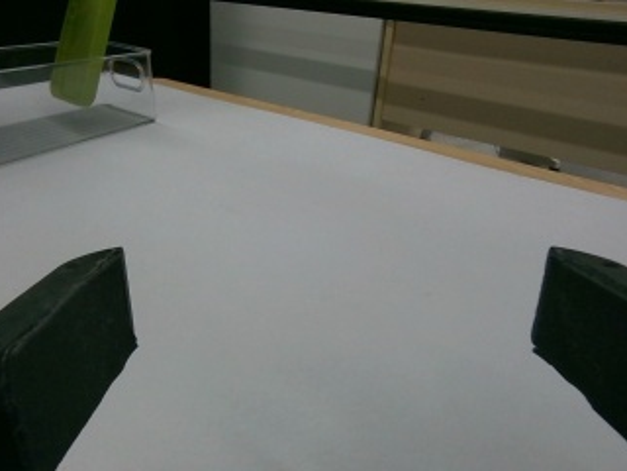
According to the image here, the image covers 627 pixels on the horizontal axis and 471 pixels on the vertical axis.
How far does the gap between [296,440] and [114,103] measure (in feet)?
1.262

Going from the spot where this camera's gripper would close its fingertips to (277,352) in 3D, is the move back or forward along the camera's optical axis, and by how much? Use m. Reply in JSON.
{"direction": "forward", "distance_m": 0.087}

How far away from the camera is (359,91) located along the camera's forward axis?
5.040 feet

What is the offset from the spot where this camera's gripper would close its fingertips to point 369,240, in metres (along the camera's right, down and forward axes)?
(0.033, -0.003, 0.174)

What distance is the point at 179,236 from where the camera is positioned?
0.275 metres

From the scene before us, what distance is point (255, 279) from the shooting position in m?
0.244

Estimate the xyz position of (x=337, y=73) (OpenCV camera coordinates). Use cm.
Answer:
(8.7, -58.7, 154.9)

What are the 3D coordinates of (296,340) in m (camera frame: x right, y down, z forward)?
(-0.008, 0.051, 0.207)

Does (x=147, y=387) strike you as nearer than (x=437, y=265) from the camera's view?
Yes

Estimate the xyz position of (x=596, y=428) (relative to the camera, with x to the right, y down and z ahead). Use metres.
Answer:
(0.114, 0.078, 0.176)

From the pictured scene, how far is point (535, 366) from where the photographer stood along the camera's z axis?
203 millimetres

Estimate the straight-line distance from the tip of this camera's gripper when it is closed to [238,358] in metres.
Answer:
0.103

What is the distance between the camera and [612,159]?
1282mm

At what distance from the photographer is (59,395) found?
63mm

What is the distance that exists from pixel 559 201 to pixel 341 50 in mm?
1307

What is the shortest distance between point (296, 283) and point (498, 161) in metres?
0.339

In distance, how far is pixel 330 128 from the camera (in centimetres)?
48.0

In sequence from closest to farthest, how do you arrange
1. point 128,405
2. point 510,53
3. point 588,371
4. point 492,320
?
point 588,371 → point 128,405 → point 492,320 → point 510,53

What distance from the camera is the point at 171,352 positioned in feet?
0.638

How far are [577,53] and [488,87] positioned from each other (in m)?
0.239

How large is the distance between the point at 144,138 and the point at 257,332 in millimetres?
296

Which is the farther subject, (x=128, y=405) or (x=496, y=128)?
(x=496, y=128)

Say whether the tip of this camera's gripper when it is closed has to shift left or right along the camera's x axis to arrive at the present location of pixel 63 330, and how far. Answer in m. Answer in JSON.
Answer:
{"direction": "left", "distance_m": 0.043}

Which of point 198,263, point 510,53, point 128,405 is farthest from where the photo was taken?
point 510,53

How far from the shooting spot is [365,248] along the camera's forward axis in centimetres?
27.9

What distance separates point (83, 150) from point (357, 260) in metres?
0.289
